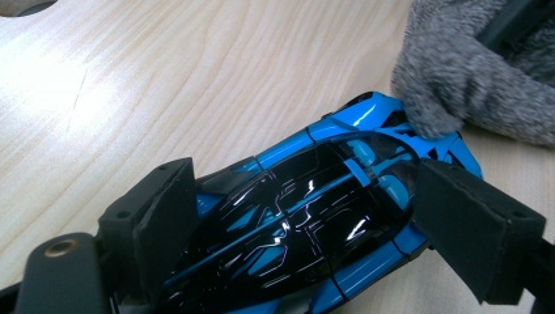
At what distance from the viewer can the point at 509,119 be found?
13.0cm

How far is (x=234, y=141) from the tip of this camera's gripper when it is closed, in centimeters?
4.9

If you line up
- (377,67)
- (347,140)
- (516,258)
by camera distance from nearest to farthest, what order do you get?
1. (516,258)
2. (347,140)
3. (377,67)

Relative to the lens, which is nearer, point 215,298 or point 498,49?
point 215,298

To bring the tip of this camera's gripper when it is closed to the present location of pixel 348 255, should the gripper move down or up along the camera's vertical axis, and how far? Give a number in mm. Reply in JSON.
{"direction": "down", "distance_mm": 21}

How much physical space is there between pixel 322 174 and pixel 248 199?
25 millimetres

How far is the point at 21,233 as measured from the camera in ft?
0.408

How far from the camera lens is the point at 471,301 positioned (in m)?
0.109

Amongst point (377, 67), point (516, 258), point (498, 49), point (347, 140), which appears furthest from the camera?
point (377, 67)

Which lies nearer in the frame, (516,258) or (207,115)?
(516,258)

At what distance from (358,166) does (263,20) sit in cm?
14.6

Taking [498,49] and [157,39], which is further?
[157,39]

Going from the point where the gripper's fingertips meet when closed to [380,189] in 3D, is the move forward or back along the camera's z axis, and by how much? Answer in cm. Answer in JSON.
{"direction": "back", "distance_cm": 2.2}

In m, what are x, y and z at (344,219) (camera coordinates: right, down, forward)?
(0.020, 0.019, 0.085)

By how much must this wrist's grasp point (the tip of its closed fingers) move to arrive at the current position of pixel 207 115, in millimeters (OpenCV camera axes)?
(-48, -30, 42)

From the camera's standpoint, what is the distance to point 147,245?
0.204 ft

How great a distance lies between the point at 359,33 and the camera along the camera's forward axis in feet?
0.620

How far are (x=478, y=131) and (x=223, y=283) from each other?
14.8 centimetres

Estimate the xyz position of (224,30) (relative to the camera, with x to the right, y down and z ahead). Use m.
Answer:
(-0.036, -0.085, 0.191)

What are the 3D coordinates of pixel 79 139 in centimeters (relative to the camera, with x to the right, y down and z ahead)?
(-10.5, -0.9, 14.9)

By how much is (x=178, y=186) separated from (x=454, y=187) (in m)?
0.072

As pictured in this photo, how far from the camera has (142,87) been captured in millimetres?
166

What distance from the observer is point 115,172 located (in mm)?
139

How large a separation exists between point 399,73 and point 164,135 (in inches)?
4.71

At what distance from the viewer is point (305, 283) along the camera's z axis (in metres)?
0.079

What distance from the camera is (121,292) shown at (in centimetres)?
6.2

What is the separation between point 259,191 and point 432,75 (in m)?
0.090
